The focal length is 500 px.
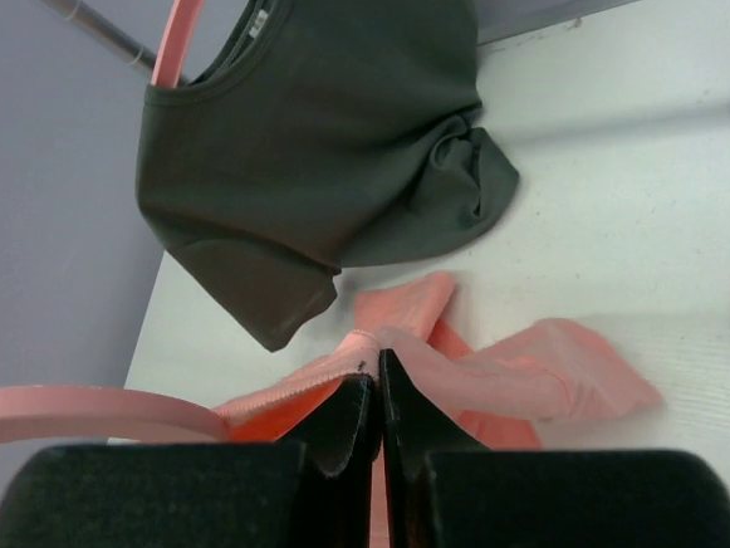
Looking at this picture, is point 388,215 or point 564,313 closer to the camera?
point 564,313

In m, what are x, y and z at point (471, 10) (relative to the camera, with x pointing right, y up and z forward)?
(0.105, 0.259, 0.486)

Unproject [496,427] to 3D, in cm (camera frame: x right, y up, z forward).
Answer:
(10.5, -12.2, 38.5)

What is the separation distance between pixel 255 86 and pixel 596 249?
1.012 ft

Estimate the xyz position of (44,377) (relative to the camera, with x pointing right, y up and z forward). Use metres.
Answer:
(-0.486, -0.158, 0.758)

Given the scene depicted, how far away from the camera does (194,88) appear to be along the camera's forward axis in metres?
0.355

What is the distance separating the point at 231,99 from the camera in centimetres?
37.6

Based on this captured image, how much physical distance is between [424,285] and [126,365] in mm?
605

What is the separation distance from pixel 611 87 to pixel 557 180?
101 mm

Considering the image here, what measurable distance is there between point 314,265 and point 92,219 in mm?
506

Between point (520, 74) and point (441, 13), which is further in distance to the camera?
point (520, 74)

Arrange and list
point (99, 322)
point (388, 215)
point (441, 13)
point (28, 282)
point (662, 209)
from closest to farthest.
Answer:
point (662, 209) < point (441, 13) < point (388, 215) < point (28, 282) < point (99, 322)

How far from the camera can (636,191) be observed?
410 millimetres

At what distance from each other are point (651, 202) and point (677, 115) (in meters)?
0.082

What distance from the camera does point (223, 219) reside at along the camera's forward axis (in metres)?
0.410

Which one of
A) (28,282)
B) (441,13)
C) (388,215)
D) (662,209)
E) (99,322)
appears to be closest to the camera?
(662,209)

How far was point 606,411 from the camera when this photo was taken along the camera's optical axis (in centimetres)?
35.0

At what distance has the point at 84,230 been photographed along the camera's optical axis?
31.55 inches

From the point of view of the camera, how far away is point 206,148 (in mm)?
385

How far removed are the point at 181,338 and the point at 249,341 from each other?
15.5 centimetres

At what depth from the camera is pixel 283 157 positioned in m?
0.432

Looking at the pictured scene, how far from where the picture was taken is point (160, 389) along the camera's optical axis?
73.5 cm
